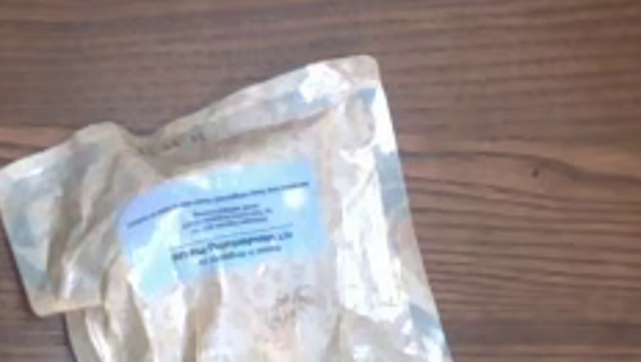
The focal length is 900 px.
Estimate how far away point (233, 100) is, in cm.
33.6
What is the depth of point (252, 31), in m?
0.351
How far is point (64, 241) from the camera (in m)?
0.311
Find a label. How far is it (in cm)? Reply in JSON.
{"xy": [230, 219], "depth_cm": 30.7}
